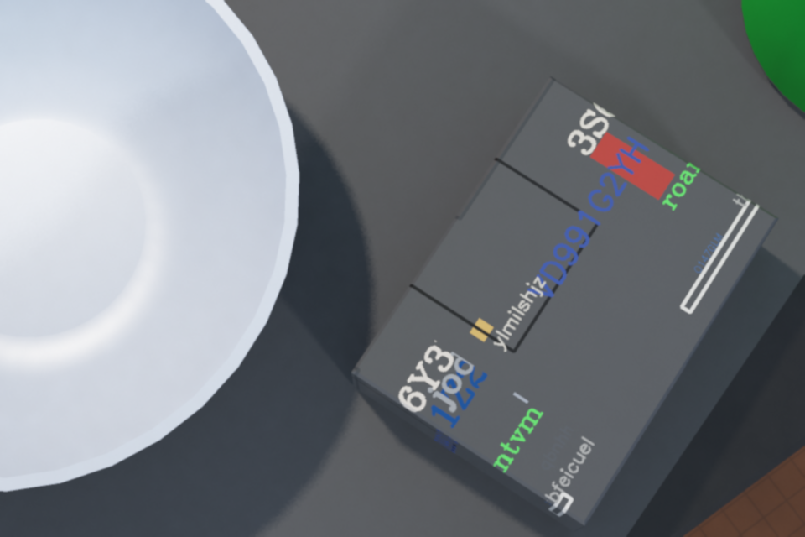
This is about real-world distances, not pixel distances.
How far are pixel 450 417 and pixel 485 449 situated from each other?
1.1 centimetres

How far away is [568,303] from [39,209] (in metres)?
0.136

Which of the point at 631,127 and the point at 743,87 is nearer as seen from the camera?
the point at 631,127

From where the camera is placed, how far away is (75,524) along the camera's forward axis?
410mm

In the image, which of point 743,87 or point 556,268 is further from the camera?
point 743,87

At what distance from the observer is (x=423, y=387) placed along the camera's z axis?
391mm

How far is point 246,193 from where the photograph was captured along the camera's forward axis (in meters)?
0.408

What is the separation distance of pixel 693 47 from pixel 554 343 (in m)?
0.096

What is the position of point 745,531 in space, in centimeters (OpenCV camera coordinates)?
(25.1, 19.2, 121.9)

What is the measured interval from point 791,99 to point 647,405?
0.309 ft

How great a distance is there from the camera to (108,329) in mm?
416

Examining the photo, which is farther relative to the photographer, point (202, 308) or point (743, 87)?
point (743, 87)

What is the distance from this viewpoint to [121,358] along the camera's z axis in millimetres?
412

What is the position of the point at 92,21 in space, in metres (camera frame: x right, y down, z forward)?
(-0.078, -0.062, 0.420)

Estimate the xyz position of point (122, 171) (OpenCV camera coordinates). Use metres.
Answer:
(-0.072, -0.025, 0.425)

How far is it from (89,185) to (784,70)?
0.584 ft

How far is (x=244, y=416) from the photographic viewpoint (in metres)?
0.416

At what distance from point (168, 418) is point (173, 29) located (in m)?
0.099

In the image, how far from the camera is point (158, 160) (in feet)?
1.396

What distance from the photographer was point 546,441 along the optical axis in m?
0.388

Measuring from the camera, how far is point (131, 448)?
376 millimetres
